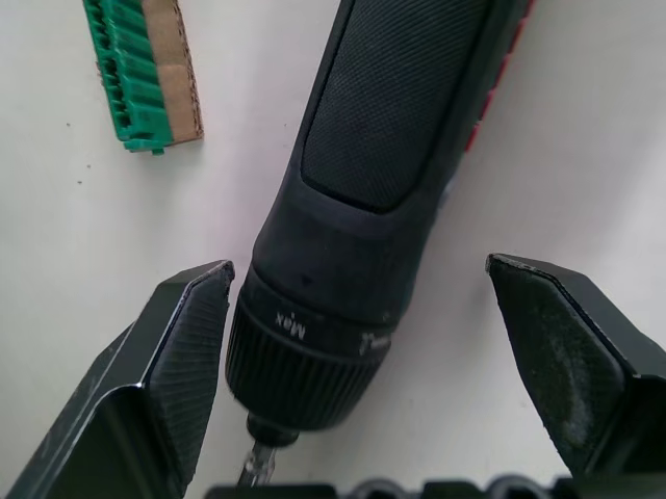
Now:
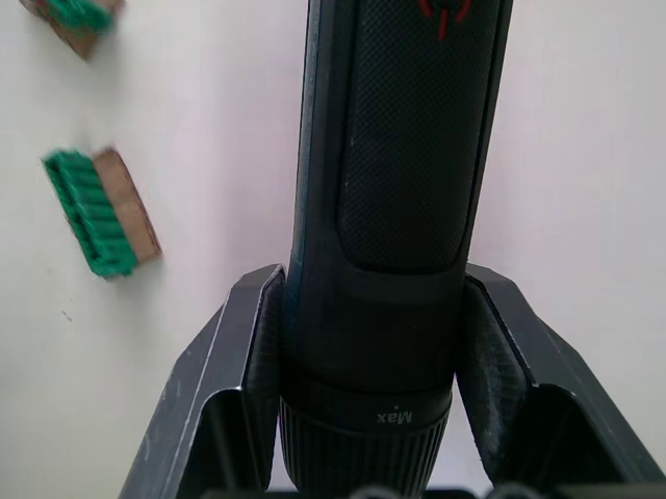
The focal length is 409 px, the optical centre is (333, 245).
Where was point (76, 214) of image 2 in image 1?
[111, 61]
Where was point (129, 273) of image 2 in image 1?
[160, 152]
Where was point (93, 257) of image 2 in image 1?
[122, 121]
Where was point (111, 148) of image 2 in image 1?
out of view
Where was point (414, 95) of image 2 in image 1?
moved
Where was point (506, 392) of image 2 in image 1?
on the gripper
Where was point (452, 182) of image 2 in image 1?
on the gripper
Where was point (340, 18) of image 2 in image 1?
out of view
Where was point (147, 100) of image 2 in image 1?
out of view
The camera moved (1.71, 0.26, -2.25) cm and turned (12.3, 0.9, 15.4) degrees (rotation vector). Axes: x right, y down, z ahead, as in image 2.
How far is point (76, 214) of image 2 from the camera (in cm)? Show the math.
Same point in image 1: (111, 61)
Lens distortion: small
Without the rotation = (111, 61) rotated by (-12.3, -0.9, -15.4) degrees = (87, 218)
Disparity in x = 87 - 76 = 11 px
Pixels from centre = 87 - 333 = -246 px
Depth = (focal length * move right - pixels from centre * move ahead) / disparity = (409 * 1.71 - (-246) * (-2.25)) / 11 = (699.39 - 553.5) / 11 = 145.89 / 11 = 13.3 cm
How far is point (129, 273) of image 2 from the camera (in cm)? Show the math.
Same point in image 1: (160, 152)
Lens distortion: small
Without the rotation = (160, 152) rotated by (-12.3, -0.9, -15.4) degrees = (148, 289)
Disparity in x = 148 - 129 = 19 px
Pixels from centre = 148 - 333 = -185 px
Depth = (focal length * move right - pixels from centre * move ahead) / disparity = (409 * 1.71 - (-185) * (-2.25)) / 19 = (699.39 - 416.25) / 19 = 283.14 / 19 = 14.9 cm
